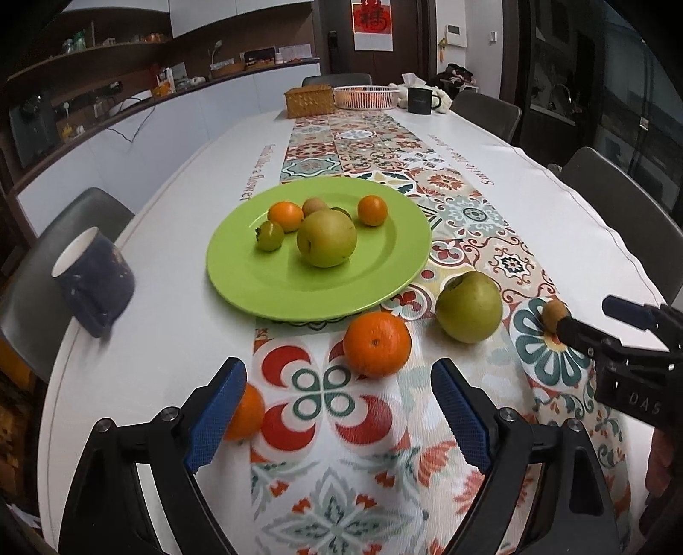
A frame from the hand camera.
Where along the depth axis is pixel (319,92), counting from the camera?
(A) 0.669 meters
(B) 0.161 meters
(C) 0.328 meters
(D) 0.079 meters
(A)
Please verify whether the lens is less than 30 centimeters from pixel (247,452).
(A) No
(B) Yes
(B)
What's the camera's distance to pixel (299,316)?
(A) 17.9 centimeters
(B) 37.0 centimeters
(A)
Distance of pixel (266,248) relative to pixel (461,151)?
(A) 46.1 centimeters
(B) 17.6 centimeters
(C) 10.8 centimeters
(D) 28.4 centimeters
(A)
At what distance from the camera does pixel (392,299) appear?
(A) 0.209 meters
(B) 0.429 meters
(A)
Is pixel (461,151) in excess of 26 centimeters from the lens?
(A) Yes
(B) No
(A)
